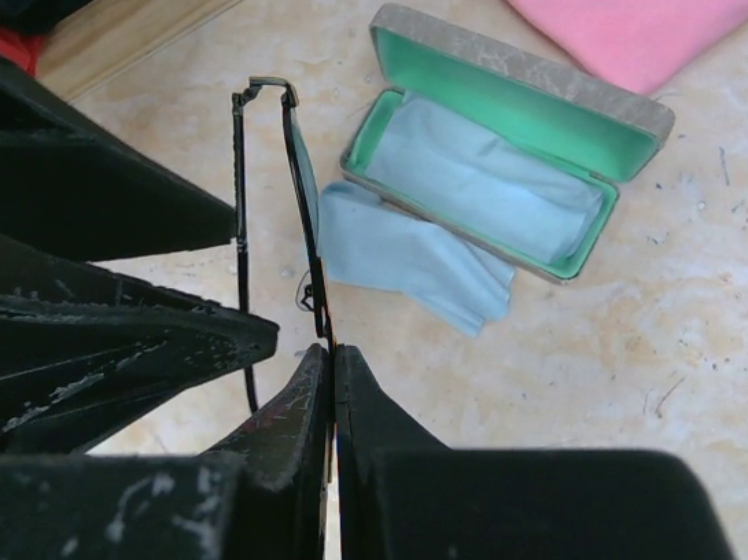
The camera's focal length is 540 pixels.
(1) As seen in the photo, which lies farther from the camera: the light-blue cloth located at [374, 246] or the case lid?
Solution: The light-blue cloth.
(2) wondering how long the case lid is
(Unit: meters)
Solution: 0.159m.
